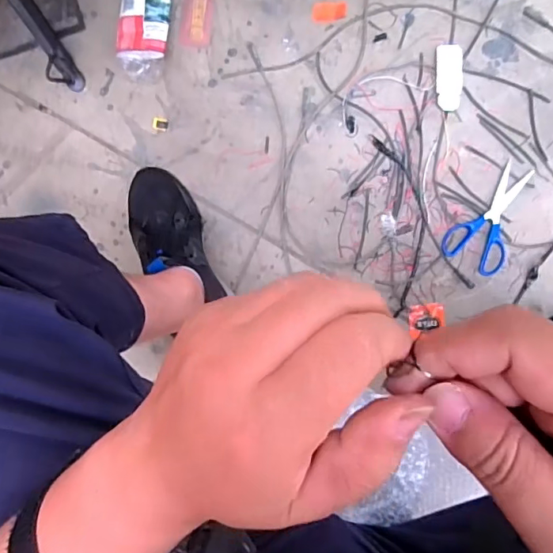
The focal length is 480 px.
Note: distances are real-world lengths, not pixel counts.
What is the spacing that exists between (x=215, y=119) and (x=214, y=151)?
49 mm

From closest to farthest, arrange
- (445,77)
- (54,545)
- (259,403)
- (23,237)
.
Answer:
(259,403)
(54,545)
(23,237)
(445,77)

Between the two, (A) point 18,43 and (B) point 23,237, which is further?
(A) point 18,43

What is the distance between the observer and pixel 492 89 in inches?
26.31

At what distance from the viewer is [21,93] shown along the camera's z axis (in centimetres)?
75.8

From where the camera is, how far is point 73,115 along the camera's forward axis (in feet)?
2.45

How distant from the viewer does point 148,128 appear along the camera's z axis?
734 millimetres

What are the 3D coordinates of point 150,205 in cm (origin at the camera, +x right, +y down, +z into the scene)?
(-17.6, -10.0, 67.4)

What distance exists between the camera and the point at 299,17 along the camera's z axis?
700 mm

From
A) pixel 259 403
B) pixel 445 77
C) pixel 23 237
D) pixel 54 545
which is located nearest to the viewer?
pixel 259 403

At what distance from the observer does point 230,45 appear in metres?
0.71

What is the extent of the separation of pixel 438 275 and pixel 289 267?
22.1 cm

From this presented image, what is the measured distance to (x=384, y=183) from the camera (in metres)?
0.70

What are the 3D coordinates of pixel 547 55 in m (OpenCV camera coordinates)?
(0.383, -0.313, 0.663)

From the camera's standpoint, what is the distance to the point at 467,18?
0.67m

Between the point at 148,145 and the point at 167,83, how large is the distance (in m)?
0.10

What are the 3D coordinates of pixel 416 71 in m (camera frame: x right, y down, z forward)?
(0.204, -0.298, 0.684)

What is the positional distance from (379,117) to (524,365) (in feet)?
2.04

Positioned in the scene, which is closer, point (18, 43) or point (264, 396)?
point (264, 396)

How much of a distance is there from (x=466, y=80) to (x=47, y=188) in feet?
2.15

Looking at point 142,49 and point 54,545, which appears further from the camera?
point 142,49

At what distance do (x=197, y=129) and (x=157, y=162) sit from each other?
8.0 cm

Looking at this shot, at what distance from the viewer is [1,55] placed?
0.73 metres
